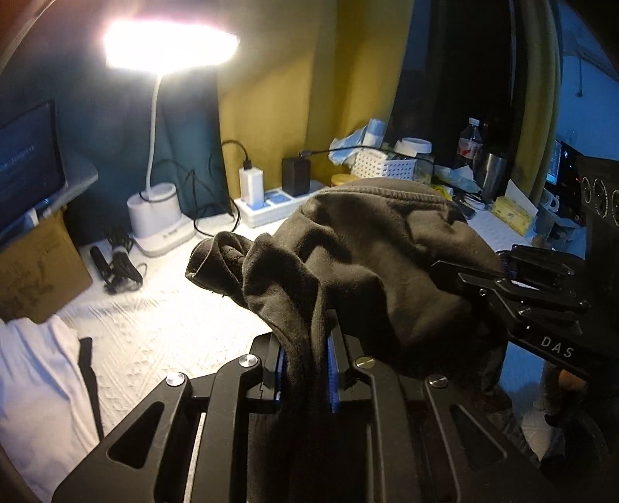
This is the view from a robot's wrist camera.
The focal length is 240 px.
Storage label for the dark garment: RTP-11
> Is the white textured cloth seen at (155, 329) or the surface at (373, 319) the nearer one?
The surface at (373, 319) is closer.
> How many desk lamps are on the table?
There is one desk lamp on the table.
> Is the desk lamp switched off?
No, the desk lamp is switched on.
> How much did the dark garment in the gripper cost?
I can't tell from the photo what the garment cost.
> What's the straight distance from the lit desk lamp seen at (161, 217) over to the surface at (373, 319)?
Looks like 34.6cm.
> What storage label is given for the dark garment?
RTP-11
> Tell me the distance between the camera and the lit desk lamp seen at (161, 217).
Looks like 32.3cm.
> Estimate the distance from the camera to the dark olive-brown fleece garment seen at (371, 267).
The depth is 14.5cm.
